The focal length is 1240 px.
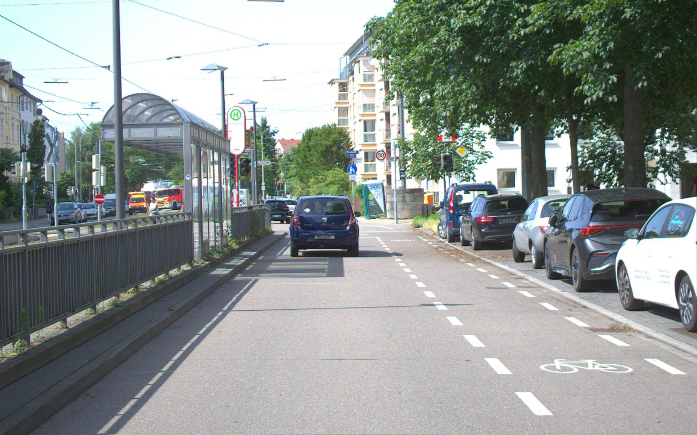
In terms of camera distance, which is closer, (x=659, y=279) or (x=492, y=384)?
(x=492, y=384)

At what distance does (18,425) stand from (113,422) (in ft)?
2.42

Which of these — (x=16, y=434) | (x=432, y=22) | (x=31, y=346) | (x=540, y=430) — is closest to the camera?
(x=16, y=434)

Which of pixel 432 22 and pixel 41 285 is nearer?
pixel 41 285

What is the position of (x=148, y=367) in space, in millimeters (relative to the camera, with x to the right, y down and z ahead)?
(-1751, 1362, 11016)

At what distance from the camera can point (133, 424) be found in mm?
8323

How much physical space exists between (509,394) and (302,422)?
2096mm

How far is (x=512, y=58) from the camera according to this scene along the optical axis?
3077 centimetres

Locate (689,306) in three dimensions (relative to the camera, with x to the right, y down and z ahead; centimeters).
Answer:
(380, 104, 1379)

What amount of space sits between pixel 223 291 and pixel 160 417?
36.2ft

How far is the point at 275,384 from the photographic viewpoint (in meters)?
10.1

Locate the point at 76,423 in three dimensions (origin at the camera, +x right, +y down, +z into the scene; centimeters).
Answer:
(-180, 140, 830)

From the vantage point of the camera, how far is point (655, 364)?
1135cm

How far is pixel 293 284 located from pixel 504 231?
40.7ft

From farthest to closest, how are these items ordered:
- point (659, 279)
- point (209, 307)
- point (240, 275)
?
1. point (240, 275)
2. point (209, 307)
3. point (659, 279)

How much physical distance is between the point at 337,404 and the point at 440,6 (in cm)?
2092

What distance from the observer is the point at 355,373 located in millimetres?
10800

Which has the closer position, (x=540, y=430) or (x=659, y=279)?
(x=540, y=430)

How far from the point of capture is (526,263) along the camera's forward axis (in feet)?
87.9

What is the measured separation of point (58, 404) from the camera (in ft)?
27.8

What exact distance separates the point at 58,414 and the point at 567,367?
4.86 meters

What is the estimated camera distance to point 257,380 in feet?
33.9

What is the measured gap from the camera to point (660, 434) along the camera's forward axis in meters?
8.02
